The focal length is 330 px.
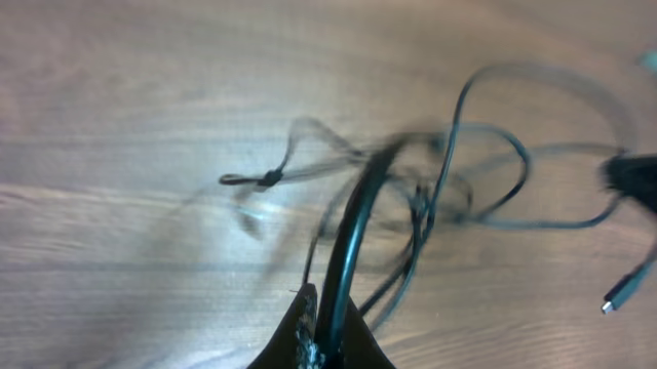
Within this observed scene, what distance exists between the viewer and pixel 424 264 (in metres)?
0.466

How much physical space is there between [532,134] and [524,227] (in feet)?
0.536

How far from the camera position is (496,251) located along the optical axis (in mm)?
518

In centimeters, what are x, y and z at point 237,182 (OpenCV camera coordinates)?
(-10.5, -0.3, 38.3)

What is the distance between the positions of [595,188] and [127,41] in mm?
791

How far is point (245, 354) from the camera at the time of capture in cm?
36.7

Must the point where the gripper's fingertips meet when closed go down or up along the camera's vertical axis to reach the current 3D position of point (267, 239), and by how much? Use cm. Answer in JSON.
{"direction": "down", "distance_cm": 2.9}

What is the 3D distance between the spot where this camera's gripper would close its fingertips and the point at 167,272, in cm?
30.8

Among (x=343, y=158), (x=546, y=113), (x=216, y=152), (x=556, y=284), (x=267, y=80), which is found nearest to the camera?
(x=216, y=152)

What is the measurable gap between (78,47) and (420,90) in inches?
16.66

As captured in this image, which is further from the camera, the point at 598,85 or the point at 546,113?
the point at 598,85

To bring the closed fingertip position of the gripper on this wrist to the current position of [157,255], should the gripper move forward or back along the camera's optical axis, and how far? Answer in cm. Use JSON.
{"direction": "forward", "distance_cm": 25.0}

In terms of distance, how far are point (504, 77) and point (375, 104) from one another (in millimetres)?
268

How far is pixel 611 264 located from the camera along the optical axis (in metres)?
0.621

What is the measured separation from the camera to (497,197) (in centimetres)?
53.0

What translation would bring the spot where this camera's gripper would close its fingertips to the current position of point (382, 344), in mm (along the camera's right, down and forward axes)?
(69, 173, 333)

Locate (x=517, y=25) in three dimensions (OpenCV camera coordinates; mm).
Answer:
(340, -290, 596)

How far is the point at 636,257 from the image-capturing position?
65.3 cm

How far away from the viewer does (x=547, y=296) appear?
21.64 inches

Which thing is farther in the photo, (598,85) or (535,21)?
(598,85)

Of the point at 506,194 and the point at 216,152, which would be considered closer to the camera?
the point at 216,152

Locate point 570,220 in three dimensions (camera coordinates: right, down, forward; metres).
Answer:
(0.431, 0.064, 0.590)

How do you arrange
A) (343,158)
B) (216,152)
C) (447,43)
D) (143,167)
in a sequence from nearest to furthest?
(143,167) → (216,152) → (343,158) → (447,43)

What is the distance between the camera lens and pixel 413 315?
17.73 inches

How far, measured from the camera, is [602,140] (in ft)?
2.135

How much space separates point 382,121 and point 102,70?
335 mm

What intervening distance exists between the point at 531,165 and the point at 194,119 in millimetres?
535
